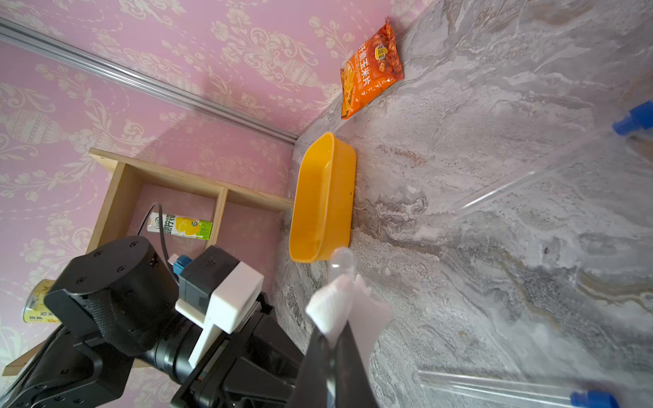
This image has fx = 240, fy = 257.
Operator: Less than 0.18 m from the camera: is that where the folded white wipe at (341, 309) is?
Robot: yes
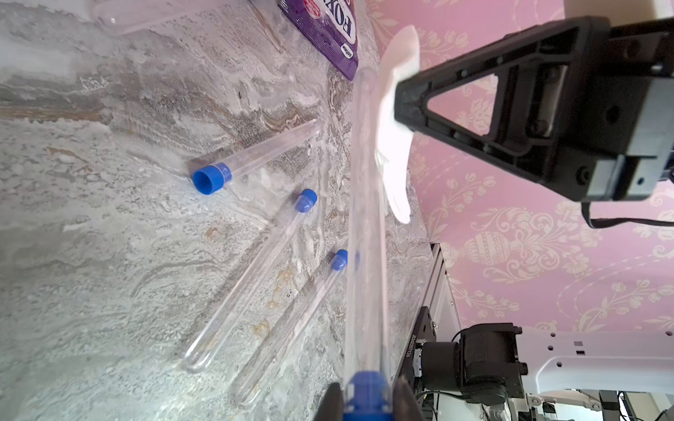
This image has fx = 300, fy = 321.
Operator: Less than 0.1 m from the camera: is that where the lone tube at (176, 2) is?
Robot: no
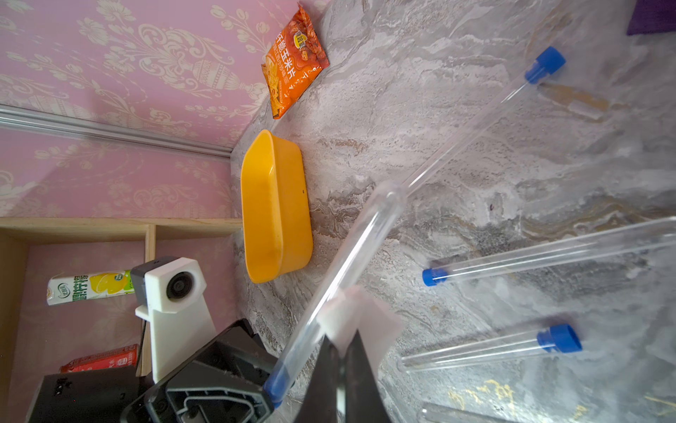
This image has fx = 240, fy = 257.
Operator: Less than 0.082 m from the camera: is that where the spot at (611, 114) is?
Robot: no
